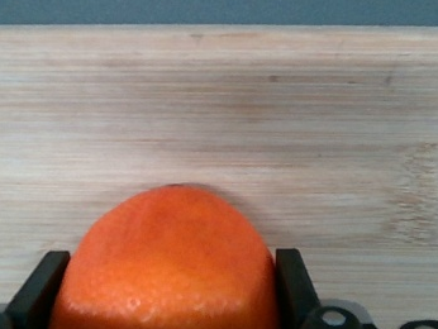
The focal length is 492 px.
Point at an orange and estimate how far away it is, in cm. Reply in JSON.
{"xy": [162, 296], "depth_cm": 11.9}
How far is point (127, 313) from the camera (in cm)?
11.8
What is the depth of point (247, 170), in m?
0.160
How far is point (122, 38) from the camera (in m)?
0.150
